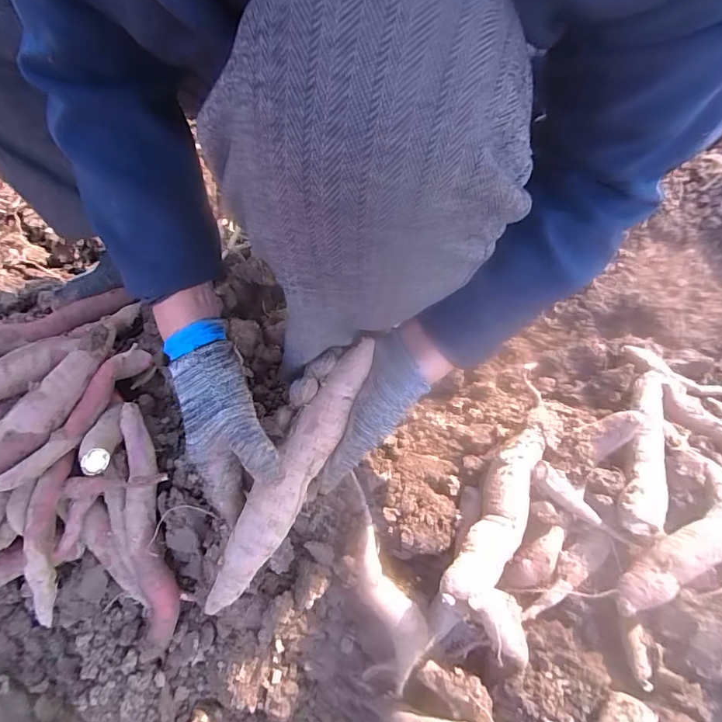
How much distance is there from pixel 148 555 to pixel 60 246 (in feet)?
1.871

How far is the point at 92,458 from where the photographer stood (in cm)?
44.4

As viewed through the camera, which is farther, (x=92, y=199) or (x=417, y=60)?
(x=92, y=199)

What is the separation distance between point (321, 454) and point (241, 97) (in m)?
0.276

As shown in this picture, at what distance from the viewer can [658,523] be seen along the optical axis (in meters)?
0.444

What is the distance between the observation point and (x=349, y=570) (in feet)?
1.553

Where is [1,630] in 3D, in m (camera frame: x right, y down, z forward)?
(-0.422, 0.312, 0.530)

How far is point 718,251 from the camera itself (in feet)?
2.571

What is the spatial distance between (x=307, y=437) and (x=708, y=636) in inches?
15.16

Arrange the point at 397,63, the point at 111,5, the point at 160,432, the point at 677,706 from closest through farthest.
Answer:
the point at 397,63, the point at 111,5, the point at 677,706, the point at 160,432

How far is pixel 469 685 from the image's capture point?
0.439 meters

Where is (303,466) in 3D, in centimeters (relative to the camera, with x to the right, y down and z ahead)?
(-4.7, 8.1, 36.1)

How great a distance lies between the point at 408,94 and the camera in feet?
0.441

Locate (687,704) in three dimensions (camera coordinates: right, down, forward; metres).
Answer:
(0.272, 0.286, 0.430)

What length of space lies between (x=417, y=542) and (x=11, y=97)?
23.43 inches

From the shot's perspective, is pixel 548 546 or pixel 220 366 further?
pixel 548 546

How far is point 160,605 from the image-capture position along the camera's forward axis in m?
0.455

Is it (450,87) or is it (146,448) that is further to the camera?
(146,448)

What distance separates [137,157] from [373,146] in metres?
0.246

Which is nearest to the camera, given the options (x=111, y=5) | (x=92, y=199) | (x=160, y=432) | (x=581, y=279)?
(x=111, y=5)

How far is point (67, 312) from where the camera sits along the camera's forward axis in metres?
0.564

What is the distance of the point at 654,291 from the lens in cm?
74.7

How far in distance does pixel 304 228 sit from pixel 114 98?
227 millimetres
